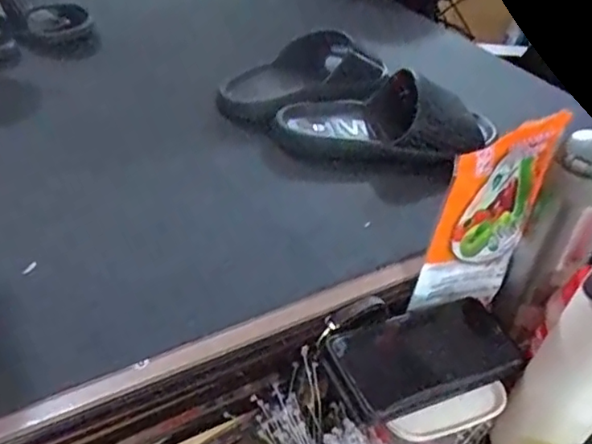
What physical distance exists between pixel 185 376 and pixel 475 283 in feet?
0.945

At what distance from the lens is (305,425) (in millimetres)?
468

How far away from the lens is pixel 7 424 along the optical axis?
352 millimetres

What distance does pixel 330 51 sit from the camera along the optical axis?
0.733m

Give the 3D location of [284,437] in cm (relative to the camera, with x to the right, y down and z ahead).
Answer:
(-0.9, 17.1, 46.5)

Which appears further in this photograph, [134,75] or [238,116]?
[134,75]

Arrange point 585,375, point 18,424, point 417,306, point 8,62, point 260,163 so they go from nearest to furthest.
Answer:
point 18,424 → point 585,375 → point 417,306 → point 260,163 → point 8,62

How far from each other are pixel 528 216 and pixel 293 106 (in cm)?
28.1

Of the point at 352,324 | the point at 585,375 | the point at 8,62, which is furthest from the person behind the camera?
the point at 8,62

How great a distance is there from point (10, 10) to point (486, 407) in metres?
0.691

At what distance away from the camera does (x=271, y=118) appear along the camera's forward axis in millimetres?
667

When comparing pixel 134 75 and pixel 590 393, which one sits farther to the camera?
pixel 134 75

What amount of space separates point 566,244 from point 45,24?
67.4cm

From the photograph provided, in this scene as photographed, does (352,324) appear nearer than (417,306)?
Yes

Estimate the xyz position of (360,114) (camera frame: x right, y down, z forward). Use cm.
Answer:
(7.6, -12.7, 69.6)

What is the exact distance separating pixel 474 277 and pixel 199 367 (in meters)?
0.273

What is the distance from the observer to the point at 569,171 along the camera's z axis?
51.7 cm

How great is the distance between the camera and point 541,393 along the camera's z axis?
1.520 feet

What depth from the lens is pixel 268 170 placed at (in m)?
0.614

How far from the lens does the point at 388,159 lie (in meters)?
0.647

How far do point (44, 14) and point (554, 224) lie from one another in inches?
26.27

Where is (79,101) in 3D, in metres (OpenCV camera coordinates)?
(-0.250, -0.139, 0.659)

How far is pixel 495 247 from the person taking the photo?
1.776 feet
